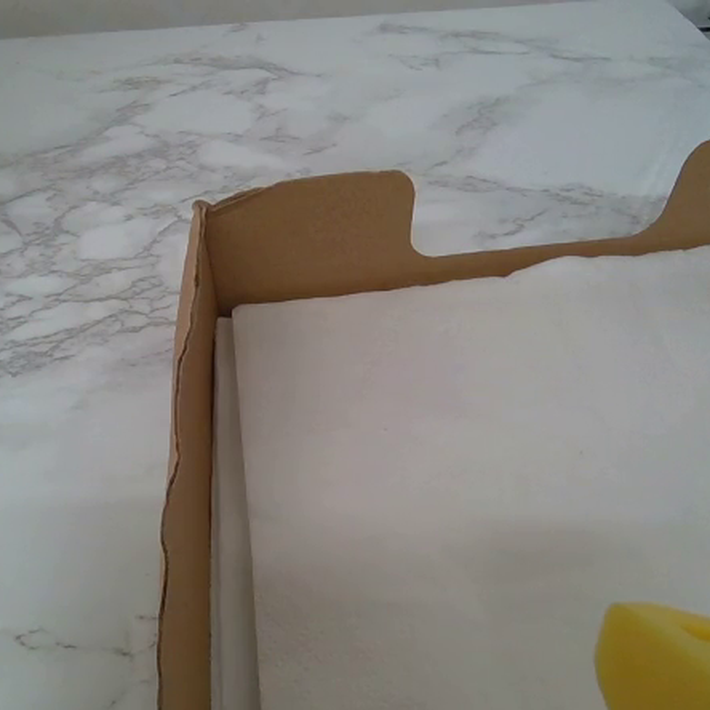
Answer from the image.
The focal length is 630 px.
What planar move lines the claw up with the cardboard box at pixel (186, 480), no forward motion (centimeters)? Reply in plain English. The move is 2.1 cm to the left and 0.2 cm up.
From the tips of the fingers, how far forward along the approach axis is the cardboard box at pixel (186, 480) (centimeters)? Reply in plain English. The cardboard box at pixel (186, 480) is 3.8 cm ahead.
